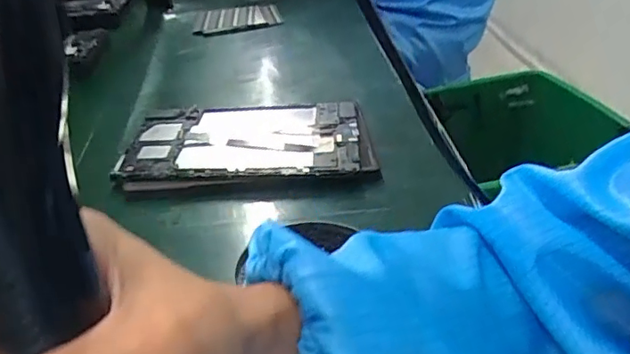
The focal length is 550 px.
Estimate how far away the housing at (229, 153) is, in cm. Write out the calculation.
Edges: (109, 173), (375, 154)
Actual span ≈ 28.3 cm
Apparent span = √((375 - 109)² + (173 - 154)²) = 267 px
Depth = focal length · actual span / apparent span = 550 · 28.3 / 267 = 58.3 cm
